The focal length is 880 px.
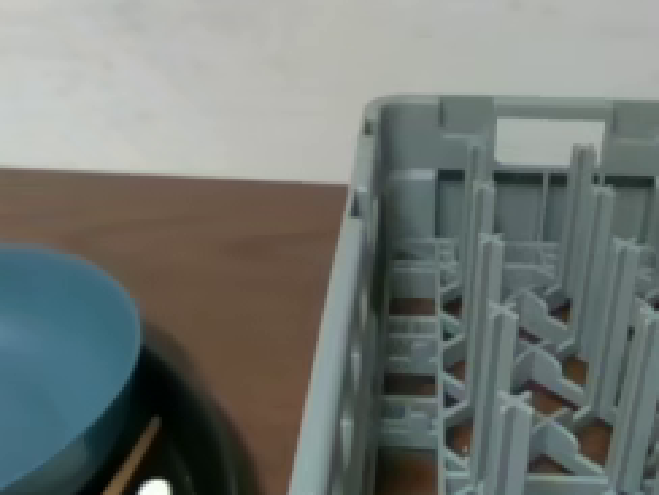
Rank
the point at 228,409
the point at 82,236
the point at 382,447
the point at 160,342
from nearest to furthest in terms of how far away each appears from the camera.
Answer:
the point at 382,447 < the point at 228,409 < the point at 160,342 < the point at 82,236

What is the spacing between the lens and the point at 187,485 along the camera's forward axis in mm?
338

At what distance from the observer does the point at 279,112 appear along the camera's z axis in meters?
0.615

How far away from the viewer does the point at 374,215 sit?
14.72 inches

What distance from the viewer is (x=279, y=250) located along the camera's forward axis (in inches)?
21.45

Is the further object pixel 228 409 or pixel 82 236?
pixel 82 236

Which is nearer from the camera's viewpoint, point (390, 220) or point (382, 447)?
point (382, 447)

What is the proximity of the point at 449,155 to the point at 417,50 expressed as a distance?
13.4 centimetres

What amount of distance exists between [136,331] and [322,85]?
0.292 metres

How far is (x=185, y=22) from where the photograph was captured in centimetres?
60.0

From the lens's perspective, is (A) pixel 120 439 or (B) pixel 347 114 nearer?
(A) pixel 120 439

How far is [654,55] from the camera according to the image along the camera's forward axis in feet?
1.832

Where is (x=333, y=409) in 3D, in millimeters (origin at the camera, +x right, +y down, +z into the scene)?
(1, 44, 238)

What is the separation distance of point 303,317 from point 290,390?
66 mm

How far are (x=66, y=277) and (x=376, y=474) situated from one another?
0.172 metres

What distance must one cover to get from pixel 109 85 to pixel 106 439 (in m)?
0.355

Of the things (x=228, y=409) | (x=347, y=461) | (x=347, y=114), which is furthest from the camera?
(x=347, y=114)

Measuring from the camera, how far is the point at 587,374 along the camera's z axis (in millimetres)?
418

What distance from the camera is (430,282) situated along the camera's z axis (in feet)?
1.493

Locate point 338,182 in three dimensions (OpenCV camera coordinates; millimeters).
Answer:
(8, -46, 633)

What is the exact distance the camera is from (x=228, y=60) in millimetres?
606

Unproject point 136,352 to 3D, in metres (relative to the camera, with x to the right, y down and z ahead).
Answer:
(-0.076, 0.042, 0.349)

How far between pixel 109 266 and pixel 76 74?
0.170m
